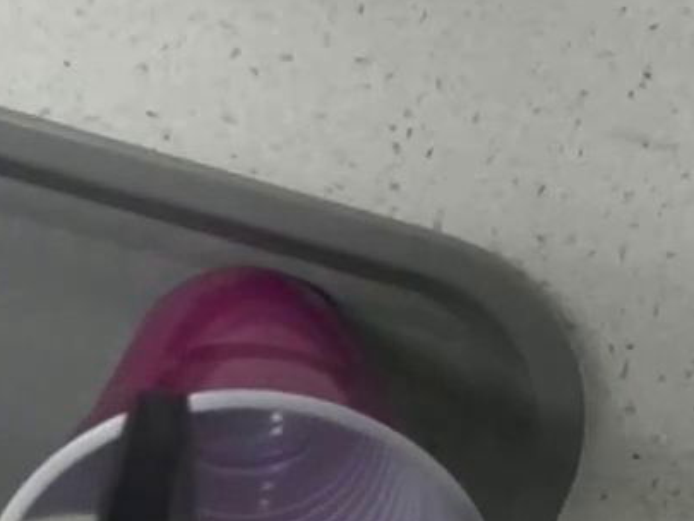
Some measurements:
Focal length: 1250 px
The distance of the surface at x=317, y=4 from the surface at x=484, y=323 is about 0.09 m.
The distance from the camera to the surface at x=578, y=155 is 0.32 m.
The distance of the surface at x=676, y=151 from the surface at x=19, y=131 is about 0.16 m.
Looking through the camera, the surface at x=247, y=204 is about 0.30 m away.
The distance from the surface at x=141, y=0 to the surface at x=247, y=204 is 0.05 m.
The camera is separated from the surface at x=19, y=131 by 0.29 m.
